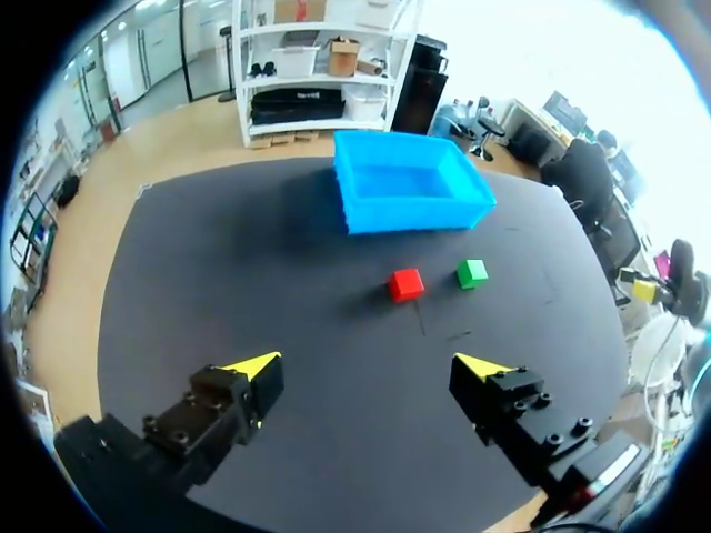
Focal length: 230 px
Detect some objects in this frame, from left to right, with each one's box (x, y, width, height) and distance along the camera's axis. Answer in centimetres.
white metal shelf: [243, 73, 152, 16], 109.8 cm
white metal shelf: [249, 118, 135, 17], 152.0 cm
black case: [251, 88, 93, 37], 130.0 cm
brown cardboard box: [271, 131, 25, 14], 148.1 cm
blue plastic bin: [334, 131, 163, 103], 37.7 cm
white plastic box: [342, 84, 45, 38], 139.2 cm
red cube: [388, 269, 36, 34], 26.3 cm
green cube: [457, 260, 31, 30], 28.8 cm
black office chair: [471, 97, 34, 64], 164.8 cm

